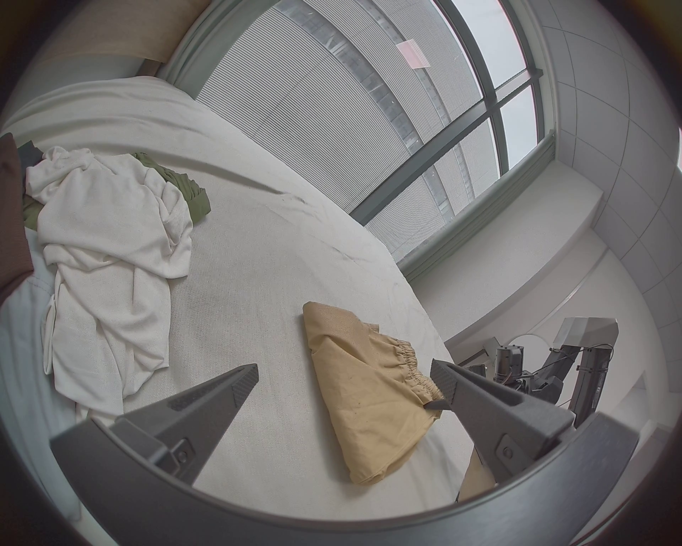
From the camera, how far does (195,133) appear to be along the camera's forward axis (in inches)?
13.84

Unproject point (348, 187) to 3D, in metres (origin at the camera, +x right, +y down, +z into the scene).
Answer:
(0.060, -0.628, 1.276)

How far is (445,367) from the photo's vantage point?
8.3 cm

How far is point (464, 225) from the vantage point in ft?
5.21

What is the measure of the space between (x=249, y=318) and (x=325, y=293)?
0.19 metres

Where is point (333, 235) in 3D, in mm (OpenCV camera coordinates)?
(-26, -138, 662)

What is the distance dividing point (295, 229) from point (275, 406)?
395mm

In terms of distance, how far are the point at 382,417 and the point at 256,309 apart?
0.21 meters

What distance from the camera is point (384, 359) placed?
0.30 meters

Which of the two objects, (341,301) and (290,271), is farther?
(341,301)

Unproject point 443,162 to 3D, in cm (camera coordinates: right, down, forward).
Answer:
(81.3, -86.9, 119.7)

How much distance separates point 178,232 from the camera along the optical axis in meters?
0.16

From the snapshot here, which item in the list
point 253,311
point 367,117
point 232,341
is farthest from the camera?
point 367,117

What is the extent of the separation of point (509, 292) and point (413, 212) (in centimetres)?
125.1

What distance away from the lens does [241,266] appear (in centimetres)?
25.3

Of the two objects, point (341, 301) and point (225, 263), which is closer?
point (225, 263)

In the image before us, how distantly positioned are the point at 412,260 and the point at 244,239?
5.604 feet

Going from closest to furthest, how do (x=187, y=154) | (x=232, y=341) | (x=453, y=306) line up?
(x=232, y=341), (x=187, y=154), (x=453, y=306)

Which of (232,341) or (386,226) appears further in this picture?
(386,226)

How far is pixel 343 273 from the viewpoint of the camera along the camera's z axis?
0.51 m

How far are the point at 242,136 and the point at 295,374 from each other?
93.6 centimetres

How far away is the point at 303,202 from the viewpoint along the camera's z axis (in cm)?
65.5

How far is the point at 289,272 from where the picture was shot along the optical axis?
33.4cm
